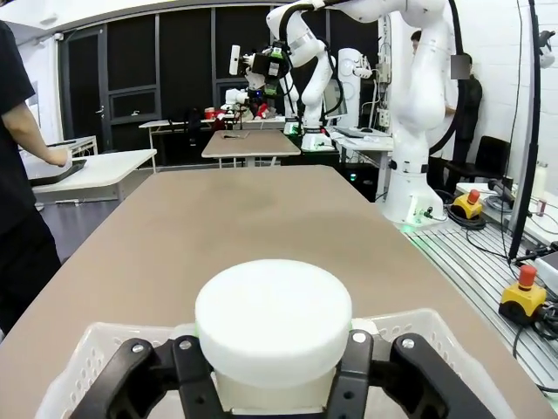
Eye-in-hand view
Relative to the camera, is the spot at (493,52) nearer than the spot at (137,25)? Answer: Yes
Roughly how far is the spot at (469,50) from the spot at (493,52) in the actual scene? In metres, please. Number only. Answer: 0.39
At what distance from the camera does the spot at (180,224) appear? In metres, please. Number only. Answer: 0.59
